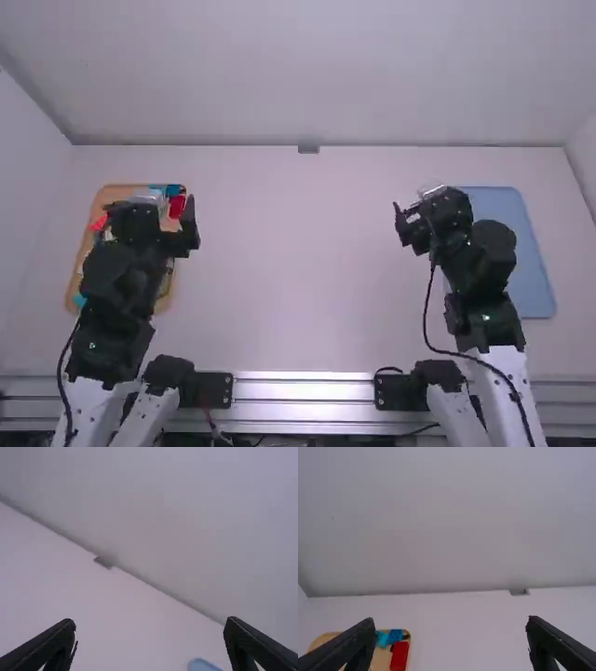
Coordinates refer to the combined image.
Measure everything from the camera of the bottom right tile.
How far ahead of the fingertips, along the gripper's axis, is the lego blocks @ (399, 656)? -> 21.9 centimetres.
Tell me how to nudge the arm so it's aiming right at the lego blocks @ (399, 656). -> 12.4 centimetres to the left and 32.5 centimetres down, roughly.
